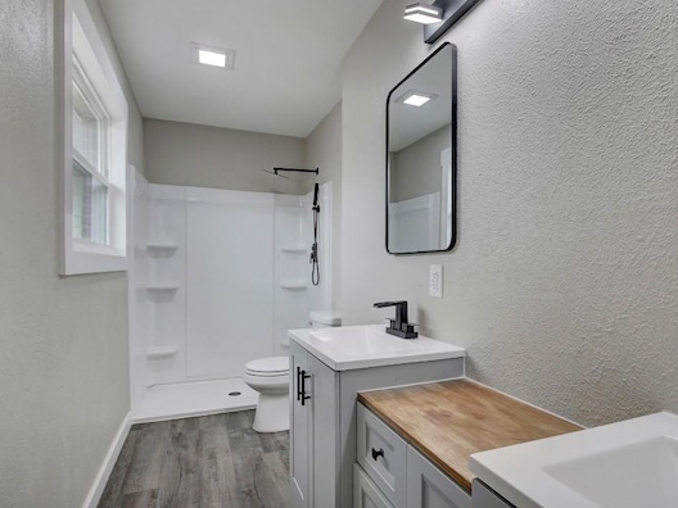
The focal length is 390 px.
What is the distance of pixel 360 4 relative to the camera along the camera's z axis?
2.10m

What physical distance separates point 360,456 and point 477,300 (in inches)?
24.8

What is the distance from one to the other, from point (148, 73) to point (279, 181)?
1646mm

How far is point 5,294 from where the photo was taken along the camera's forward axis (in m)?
1.08

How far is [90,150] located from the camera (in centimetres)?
240

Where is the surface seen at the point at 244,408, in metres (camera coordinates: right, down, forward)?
(-0.75, 1.24, 3.21)

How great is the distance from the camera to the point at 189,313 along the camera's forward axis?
391 cm

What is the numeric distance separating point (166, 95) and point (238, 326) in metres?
2.22

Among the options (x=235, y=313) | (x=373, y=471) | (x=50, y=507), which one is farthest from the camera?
(x=235, y=313)

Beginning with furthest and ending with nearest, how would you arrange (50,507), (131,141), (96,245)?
(131,141), (96,245), (50,507)

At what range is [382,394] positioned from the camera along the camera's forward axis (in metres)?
1.22

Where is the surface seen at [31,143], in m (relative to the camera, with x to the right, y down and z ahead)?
(-0.93, -0.34, 1.24)

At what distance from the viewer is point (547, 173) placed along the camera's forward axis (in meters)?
1.06

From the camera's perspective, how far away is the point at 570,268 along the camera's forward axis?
99 cm

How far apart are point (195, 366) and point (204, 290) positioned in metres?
0.73

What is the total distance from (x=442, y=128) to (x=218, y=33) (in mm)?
1650

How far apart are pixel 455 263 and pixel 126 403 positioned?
2521 millimetres

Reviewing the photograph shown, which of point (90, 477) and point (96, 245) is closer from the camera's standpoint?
point (90, 477)

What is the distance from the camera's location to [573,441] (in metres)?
0.68

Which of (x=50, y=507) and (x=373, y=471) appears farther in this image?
(x=50, y=507)

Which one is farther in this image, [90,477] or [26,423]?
[90,477]

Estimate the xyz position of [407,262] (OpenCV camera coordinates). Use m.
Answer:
(0.33, 0.04, 1.84)

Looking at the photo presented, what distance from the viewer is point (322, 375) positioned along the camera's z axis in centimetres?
135
